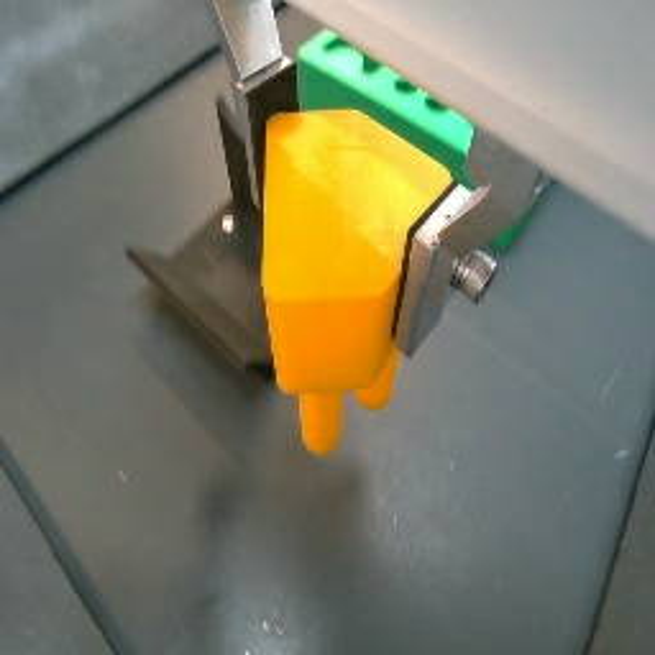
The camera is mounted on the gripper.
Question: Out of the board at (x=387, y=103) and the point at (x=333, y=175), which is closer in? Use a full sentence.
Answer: Of the board at (x=387, y=103) and the point at (x=333, y=175), the one in front from the camera's view is the point at (x=333, y=175).

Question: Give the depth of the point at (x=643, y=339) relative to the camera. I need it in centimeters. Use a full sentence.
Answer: From the viewpoint of this photo, the point at (x=643, y=339) is 28.3 centimeters away.

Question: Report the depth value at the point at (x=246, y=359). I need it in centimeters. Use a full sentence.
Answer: The estimated depth of the point at (x=246, y=359) from the camera is 23.8 centimeters.

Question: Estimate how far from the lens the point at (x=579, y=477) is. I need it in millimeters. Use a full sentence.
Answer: The camera sees the point at (x=579, y=477) at a depth of 239 millimeters.

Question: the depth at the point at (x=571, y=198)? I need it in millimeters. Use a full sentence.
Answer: The depth of the point at (x=571, y=198) is 351 millimeters.

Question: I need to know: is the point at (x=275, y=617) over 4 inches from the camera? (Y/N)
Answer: Y

